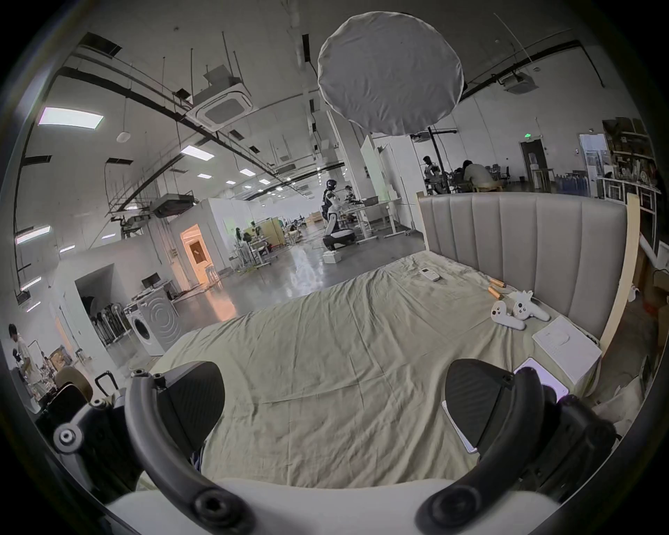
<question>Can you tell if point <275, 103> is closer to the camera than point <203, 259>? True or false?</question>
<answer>True</answer>
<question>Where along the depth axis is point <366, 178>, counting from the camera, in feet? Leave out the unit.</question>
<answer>18.2</answer>
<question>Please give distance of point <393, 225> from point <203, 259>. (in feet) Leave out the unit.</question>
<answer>22.6</answer>
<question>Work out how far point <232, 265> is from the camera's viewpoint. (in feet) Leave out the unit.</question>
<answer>21.5</answer>
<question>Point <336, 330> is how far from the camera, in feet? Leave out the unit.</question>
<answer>2.5</answer>
